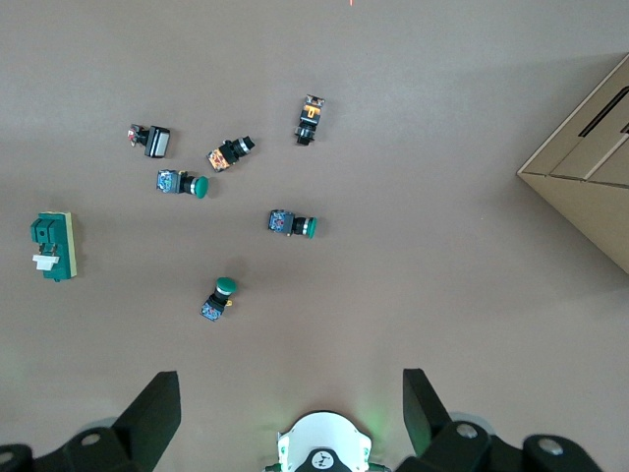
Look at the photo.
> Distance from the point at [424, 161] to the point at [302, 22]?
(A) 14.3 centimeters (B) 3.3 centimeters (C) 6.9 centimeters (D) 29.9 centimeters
D
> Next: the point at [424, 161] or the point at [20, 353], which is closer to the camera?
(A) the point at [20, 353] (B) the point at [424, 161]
B
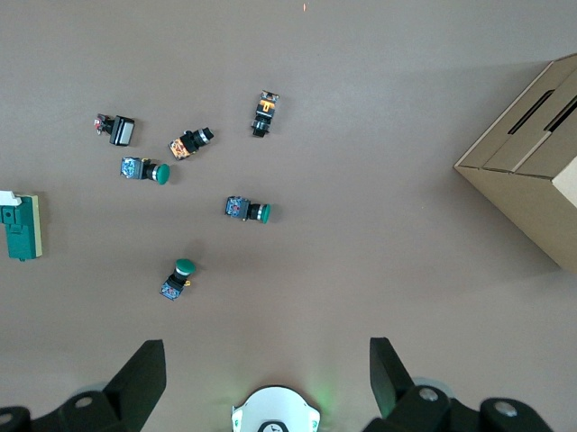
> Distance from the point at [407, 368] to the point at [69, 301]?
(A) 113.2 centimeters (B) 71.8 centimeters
B
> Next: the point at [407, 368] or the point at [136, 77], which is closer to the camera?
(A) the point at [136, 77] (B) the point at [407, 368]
A
